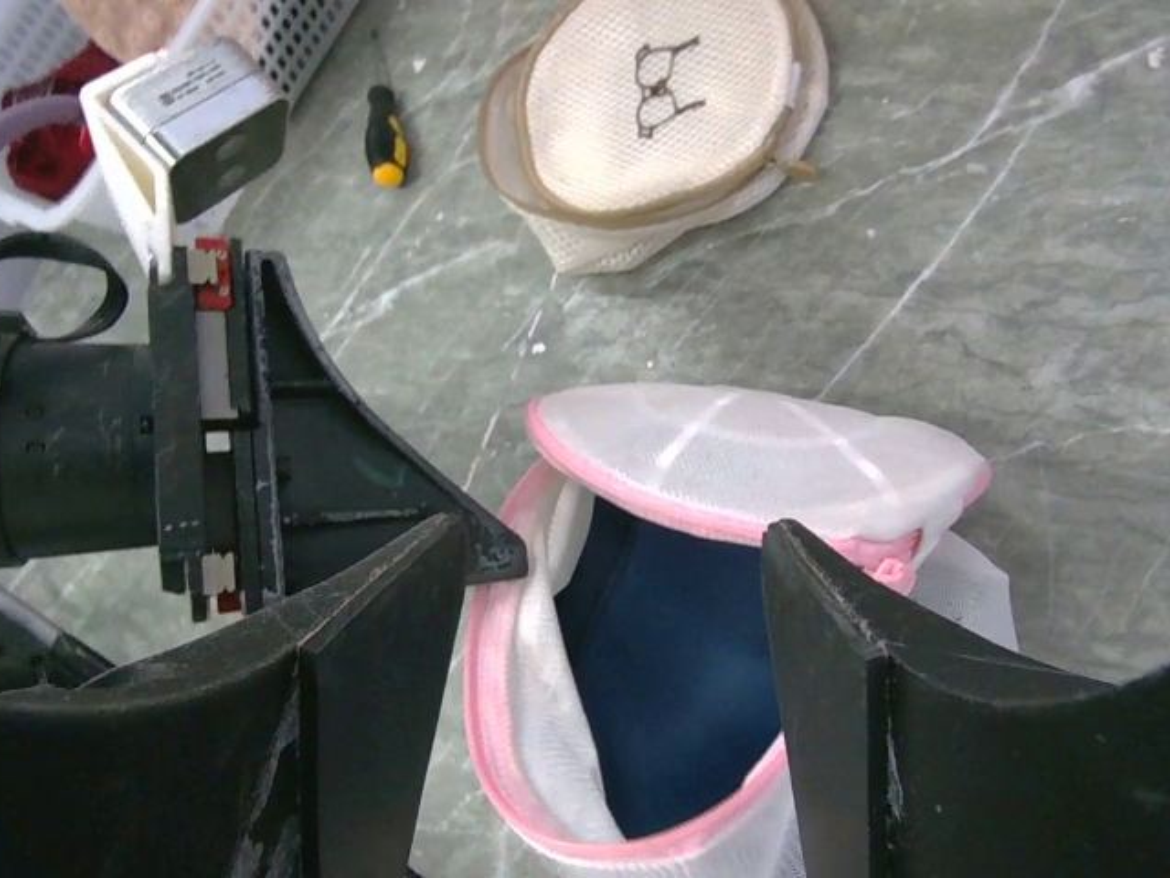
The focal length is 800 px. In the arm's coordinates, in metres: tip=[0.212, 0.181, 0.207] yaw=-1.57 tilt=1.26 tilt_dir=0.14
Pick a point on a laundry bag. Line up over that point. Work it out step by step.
Laundry bag: at (655, 105)
Spot straight below the gripper: (832, 641)
Error right in the image ≈ -0.065 m
Error up in the image ≈ 0.274 m
Image right, in the arm's axes = (cos(yaw), sin(yaw)) = (cos(-1.57), sin(-1.57)) = (0.001, -1.000)
Image up, in the arm's axes = (-sin(yaw), cos(yaw)) = (1.000, 0.001)
Move = error right · image right + error up · image up = -0.065 · (0.001, -1.000) + 0.274 · (1.000, 0.001) = (0.274, 0.065) m
Target = tip + move = (0.212, 0.181) + (0.274, 0.065) = (0.486, 0.246) m
Distance to move = √(0.274² + 0.065²) = 0.282 m
Lined up before the move (within 0.02 m)? 0.282 ≥ 0.02, so no
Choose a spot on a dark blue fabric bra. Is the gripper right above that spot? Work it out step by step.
Dark blue fabric bra: at (660, 608)
Spot straight below the gripper: (832, 641)
Error right in the image ≈ -0.042 m
Error up in the image ≈ 0.005 m
Image right, in the arm's axes = (cos(yaw), sin(yaw)) = (cos(-1.57), sin(-1.57)) = (0.001, -1.000)
Image up, in the arm's axes = (-sin(yaw), cos(yaw)) = (1.000, 0.001)
Move = error right · image right + error up · image up = -0.042 · (0.001, -1.000) + 0.005 · (1.000, 0.001) = (0.005, 0.042) m
Target = tip + move = (0.212, 0.181) + (0.005, 0.042) = (0.217, 0.223) m
Distance to move = √(0.005² + 0.042²) = 0.042 m
Lined up (within 0.02 m)? 0.042 ≥ 0.02, so no
